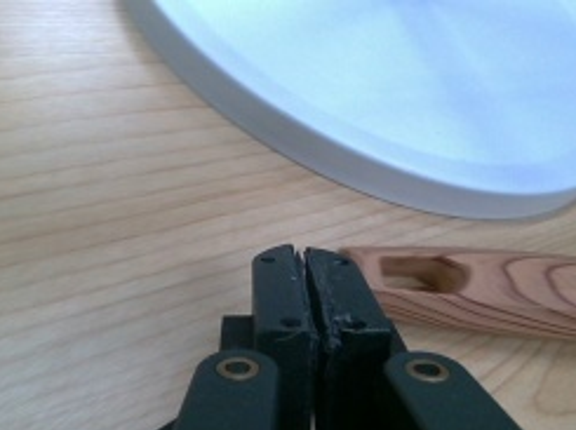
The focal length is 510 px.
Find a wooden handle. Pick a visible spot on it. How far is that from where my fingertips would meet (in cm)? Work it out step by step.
Where the fingertips would meet: pixel (294, 291), depth: about 11.2 cm
Wooden handle: pixel (548, 297), depth: about 12.4 cm
Forward = object depth - fingertip depth = 12.4 - 11.2 = 1.2 cm
Right of the fingertips: about 6.3 cm
Down from the fingertips: about 0.2 cm
Straight-line distance = sqrt(forward^2 + right^2 + down^2) = sqrt(1.2^2 + 6.3^2 + 0.2^2) = 6.4 cm
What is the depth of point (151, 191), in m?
0.12
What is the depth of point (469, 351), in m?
0.13
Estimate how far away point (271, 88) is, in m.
0.14
